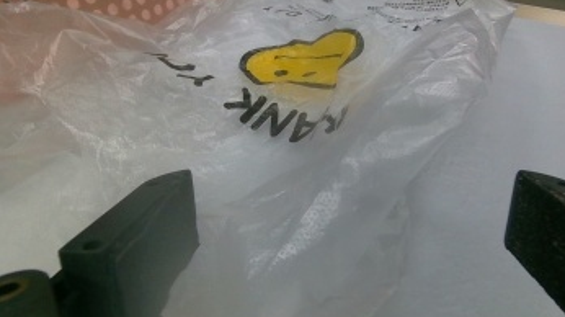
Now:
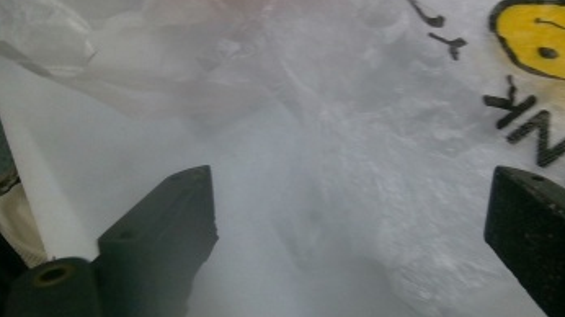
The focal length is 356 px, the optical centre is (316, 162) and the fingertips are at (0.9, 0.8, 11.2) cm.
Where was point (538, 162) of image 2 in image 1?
[271, 134]
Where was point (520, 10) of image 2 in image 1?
[261, 53]
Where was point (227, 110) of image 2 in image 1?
[20, 170]
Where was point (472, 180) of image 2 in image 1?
[226, 159]
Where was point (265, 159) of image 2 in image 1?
[53, 193]
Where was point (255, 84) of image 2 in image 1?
[49, 146]
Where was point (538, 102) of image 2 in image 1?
[268, 99]
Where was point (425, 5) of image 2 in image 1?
[179, 61]
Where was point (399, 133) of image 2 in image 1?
[168, 146]
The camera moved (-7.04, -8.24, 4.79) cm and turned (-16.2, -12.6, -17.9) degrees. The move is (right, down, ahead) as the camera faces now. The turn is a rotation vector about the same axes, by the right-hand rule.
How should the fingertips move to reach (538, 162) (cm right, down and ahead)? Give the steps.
Match in image 1: (271, 134)
Lens distortion: small
Corrected for the turn = (271, 134) rotated by (16.2, 12.6, 17.9) degrees = (377, 28)
Shift in x = 377 − 538 = -161 px
Pixels from centre = 377 − 316 = 61 px
Depth = (focal length × move right − pixels from centre × move ahead) ÷ shift = (356 × (-7.04) − 61 × 4.79) ÷ (-161) = (-2506.24 − 292.19) ÷ (-161) = -2798.43 ÷ (-161) = 17.4 cm
Right of the camera = (x − centre x) × depth ÷ focal length = (538 − 316) × 17.4 ÷ 356 = 10.9 cm
Down from the camera = (y − centre y) × depth ÷ focal length = (162 − 162) × 17.4 ÷ 356 = 0.0 cm
Offset = (right, down, depth) − fingertips = (10.9, 0.0, 17.4) − (0.9, 0.8, 11.2) = (10.0, -0.8, 6.2) cm
Between the fingers? no
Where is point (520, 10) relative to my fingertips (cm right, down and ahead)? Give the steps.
Match in image 1: (261, 53)
Lens distortion: small
Corrected for the turn = (261, 53) rotated by (16.2, 12.6, 17.9) degrees = (396, -71)
Shift in x = 396 − 520 = -124 px
Pixels from centre = 396 − 316 = 80 px
Depth = (focal length × move right − pixels from centre × move ahead) ÷ shift = (356 × (-7.04) − 80 × 4.79) ÷ (-124) = (-2506.24 − 383.2) ÷ (-124) = -2889.44 ÷ (-124) = 23.3 cm
Right of the camera ≈ 13.5 cm
Down from the camera ≈ -10.1 cm
Offset = (right, down, depth) − fingertips = (13.5, -10.1, 23.3) − (0.9, 0.8, 11.2) = (12.6, -10.9, 12.1) cm
Between the fingers? no
